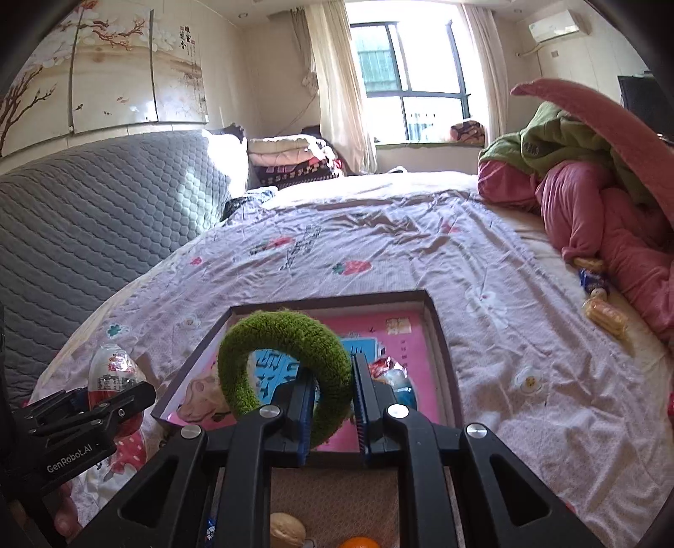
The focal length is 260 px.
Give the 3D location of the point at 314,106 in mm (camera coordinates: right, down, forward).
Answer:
(-204, -1966, 2166)

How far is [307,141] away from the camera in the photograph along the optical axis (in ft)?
5.502

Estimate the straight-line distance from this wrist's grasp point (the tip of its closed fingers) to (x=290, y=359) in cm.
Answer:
18.8

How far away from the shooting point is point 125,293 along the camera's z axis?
58.3 centimetres

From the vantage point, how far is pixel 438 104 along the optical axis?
2.553 metres

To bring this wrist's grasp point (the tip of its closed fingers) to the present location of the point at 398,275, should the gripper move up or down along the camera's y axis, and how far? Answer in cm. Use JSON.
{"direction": "up", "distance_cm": 7.2}

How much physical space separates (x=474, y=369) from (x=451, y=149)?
2891 millimetres

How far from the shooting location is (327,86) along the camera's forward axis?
1.957m

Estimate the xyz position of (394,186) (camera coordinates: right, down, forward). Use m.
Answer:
(0.277, -0.503, 1.111)

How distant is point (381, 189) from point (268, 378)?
41.02 inches

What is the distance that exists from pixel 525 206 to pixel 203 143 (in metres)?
1.589

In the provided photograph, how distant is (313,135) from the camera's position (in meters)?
2.281

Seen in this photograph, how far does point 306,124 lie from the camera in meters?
2.278

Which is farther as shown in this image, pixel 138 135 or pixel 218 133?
pixel 218 133

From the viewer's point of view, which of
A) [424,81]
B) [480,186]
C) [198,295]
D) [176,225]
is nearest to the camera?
[198,295]

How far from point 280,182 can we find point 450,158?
1891mm

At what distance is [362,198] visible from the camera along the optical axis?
865 mm

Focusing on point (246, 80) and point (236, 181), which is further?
point (246, 80)

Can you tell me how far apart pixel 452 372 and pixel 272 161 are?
6.351 feet

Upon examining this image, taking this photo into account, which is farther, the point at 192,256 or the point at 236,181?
the point at 236,181

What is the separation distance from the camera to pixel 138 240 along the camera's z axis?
72.7 centimetres

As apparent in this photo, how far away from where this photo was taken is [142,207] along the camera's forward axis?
2.454ft

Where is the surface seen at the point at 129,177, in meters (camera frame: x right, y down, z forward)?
(-0.778, -0.446, 0.677)

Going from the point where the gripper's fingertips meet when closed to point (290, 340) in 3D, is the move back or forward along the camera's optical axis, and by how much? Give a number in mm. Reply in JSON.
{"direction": "back", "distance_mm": 23}

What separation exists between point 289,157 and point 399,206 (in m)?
1.304

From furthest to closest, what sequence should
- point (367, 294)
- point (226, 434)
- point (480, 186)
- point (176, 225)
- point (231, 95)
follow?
point (231, 95)
point (176, 225)
point (480, 186)
point (367, 294)
point (226, 434)

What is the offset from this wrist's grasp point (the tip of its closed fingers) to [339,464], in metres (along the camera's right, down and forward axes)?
(0.003, 0.096, 0.042)
